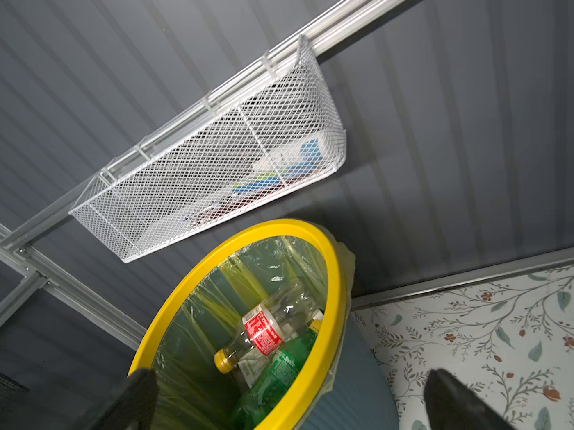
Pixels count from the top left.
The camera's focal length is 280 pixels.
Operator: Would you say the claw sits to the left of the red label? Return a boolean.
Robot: False
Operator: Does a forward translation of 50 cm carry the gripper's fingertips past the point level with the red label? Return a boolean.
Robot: True
